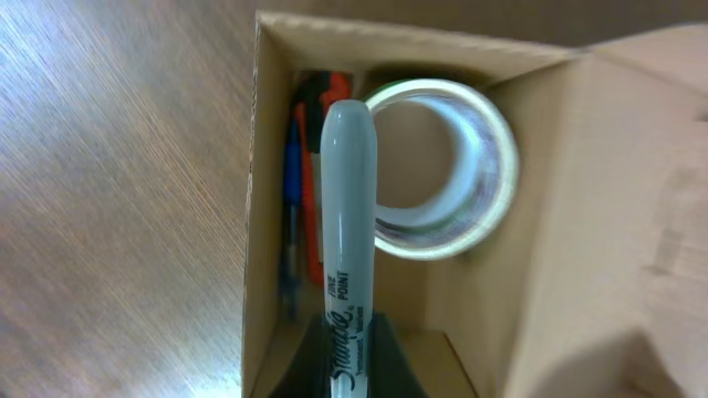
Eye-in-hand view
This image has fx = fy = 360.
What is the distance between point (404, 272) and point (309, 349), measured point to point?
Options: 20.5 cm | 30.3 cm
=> 20.5 cm
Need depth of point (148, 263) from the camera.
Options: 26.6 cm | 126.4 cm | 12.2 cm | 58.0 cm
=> 26.6 cm
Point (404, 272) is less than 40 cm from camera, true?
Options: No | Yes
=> Yes
